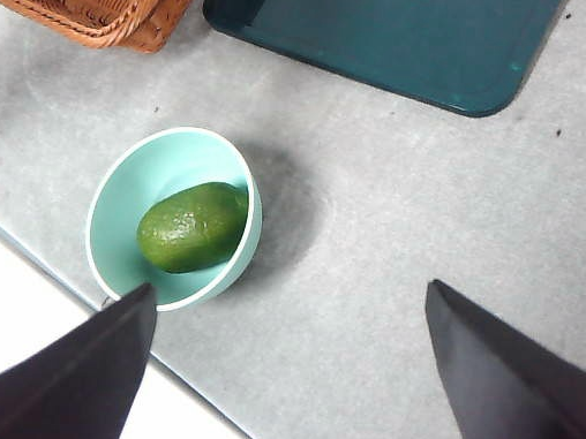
Is the gripper to the left or right of the avocado in the image?
A. left
B. right

B.

Does the straight-line distance between the gripper's fingertips and the bowl at (160,167) exceed 7 inches?
A. No
B. Yes

B.

In the direction the gripper is pointing, would moving 10 inches take the fingertips beyond the avocado?
A. No
B. Yes

B.

